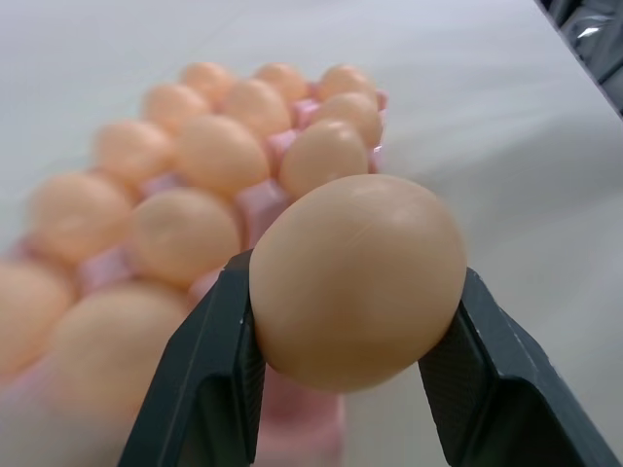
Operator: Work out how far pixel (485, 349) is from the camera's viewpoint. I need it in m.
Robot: 0.062 m
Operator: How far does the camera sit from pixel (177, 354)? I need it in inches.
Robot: 2.4 in
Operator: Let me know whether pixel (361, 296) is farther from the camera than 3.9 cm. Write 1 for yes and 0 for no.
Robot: 1
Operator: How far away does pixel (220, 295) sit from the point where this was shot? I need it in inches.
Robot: 2.8 in
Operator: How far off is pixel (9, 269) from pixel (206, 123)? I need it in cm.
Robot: 9.2 cm
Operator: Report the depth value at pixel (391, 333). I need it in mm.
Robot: 66 mm
